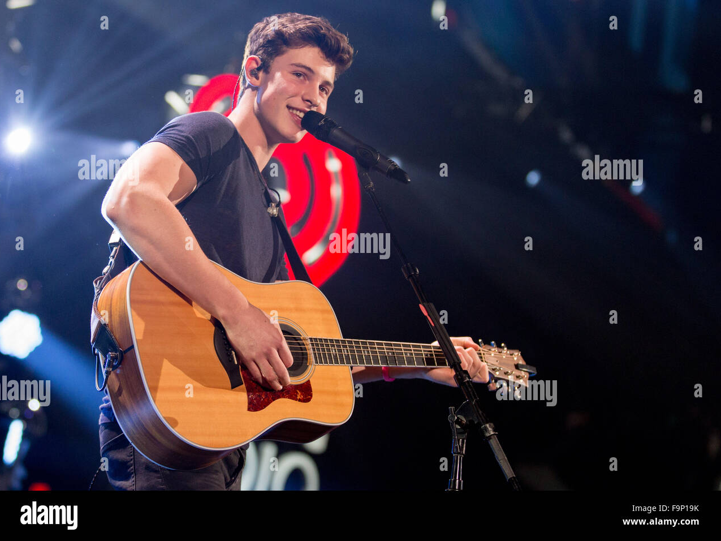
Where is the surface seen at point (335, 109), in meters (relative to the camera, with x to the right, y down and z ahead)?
(-0.13, -0.87, 3.20)

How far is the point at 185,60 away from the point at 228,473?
6.75 ft

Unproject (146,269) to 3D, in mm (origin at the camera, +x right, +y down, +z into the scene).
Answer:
(-718, -3, 1985)

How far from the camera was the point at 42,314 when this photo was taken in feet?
9.32

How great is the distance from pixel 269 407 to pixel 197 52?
194 centimetres

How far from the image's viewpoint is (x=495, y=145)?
339 centimetres

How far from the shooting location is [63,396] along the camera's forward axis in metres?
2.81

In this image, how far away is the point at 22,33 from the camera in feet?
9.66

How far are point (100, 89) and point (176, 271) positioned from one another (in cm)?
149

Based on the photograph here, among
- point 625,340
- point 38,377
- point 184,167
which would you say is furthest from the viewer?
point 625,340

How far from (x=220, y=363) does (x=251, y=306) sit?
0.75 ft

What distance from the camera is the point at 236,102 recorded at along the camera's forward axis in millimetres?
2804

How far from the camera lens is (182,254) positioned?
2.00m

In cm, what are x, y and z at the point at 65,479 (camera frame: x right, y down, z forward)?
(-139, 98, 278)

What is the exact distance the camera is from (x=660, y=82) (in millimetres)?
3473

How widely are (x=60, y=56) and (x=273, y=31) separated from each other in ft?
3.55

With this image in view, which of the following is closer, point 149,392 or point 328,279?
point 149,392

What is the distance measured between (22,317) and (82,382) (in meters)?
0.42

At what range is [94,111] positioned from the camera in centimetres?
293

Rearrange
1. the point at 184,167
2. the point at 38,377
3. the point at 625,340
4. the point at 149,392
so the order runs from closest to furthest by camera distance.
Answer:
the point at 149,392 < the point at 184,167 < the point at 38,377 < the point at 625,340

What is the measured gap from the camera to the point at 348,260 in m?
3.17
